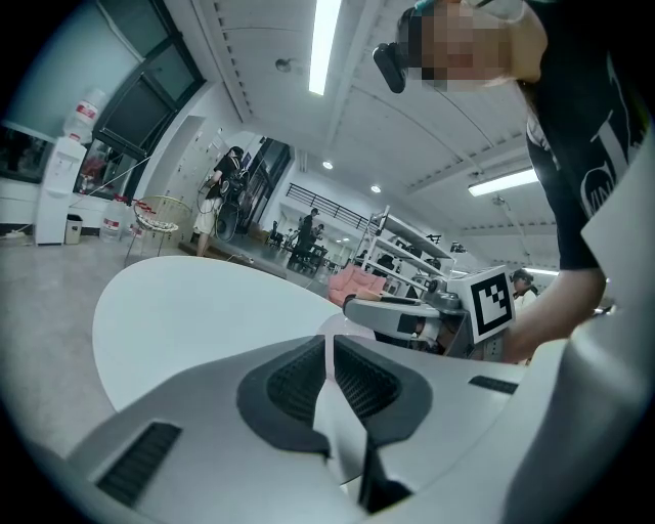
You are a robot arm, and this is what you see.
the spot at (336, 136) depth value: 2.39 metres
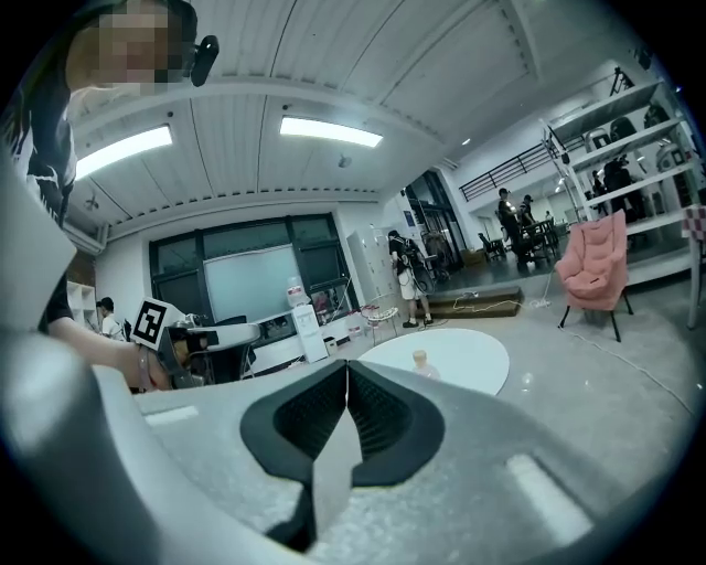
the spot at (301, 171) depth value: 2.36 metres
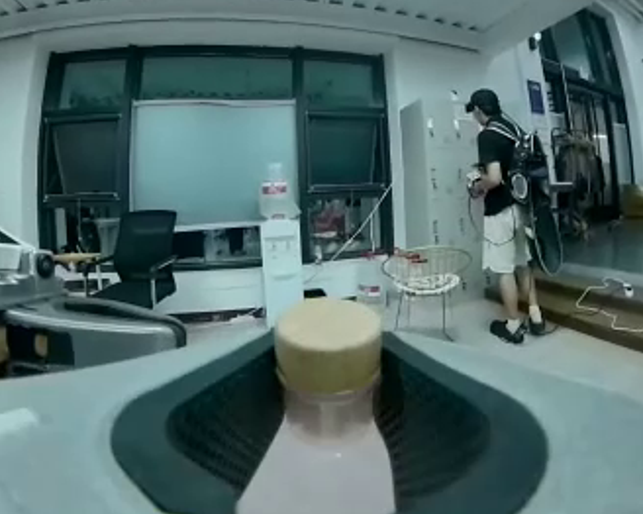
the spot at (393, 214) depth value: 2.92 metres
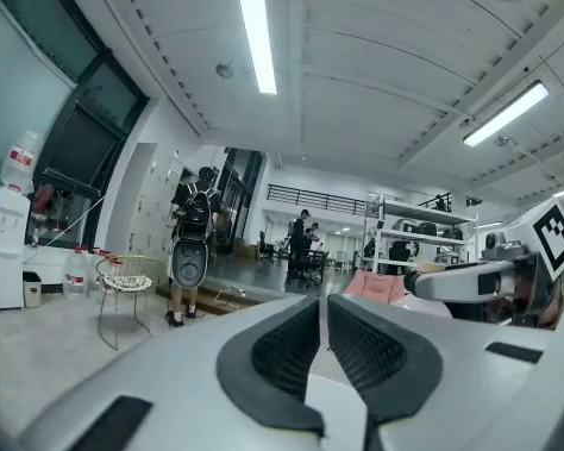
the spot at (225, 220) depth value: 4.72 metres
